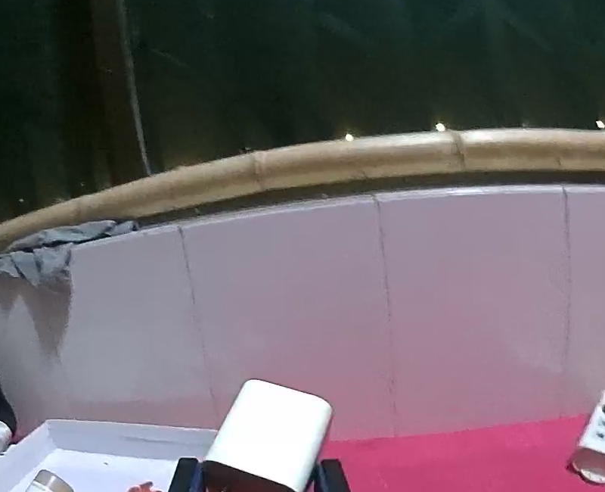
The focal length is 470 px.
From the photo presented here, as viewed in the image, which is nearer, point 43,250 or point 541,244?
point 541,244

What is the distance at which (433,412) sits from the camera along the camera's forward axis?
457 millimetres

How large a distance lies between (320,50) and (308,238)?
33.0 cm

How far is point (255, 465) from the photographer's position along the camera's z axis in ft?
0.343

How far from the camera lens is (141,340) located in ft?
1.601

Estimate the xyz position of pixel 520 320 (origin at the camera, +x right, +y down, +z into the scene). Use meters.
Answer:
(0.225, 0.066, 0.437)

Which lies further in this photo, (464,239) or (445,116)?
(445,116)

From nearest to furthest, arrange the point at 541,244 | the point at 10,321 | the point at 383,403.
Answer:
the point at 541,244 → the point at 383,403 → the point at 10,321

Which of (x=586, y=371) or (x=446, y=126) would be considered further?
(x=446, y=126)

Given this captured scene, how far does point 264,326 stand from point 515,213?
11.01 inches

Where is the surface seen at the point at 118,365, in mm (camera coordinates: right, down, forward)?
(-213, 134, 496)

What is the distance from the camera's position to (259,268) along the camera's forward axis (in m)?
0.462

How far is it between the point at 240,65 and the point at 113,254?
0.339 meters

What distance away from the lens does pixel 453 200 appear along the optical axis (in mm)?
434

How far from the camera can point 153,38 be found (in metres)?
0.652

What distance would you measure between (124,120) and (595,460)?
2.144 feet

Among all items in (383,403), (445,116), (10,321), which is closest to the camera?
(383,403)

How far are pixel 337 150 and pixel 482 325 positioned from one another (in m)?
0.228

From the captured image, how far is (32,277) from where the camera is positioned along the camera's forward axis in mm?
479

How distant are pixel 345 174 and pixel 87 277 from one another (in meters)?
0.303

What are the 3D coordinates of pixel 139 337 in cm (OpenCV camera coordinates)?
(-18.1, 9.7, 48.8)

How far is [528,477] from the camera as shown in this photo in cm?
35.1

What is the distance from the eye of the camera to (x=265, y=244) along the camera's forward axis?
1.506 ft
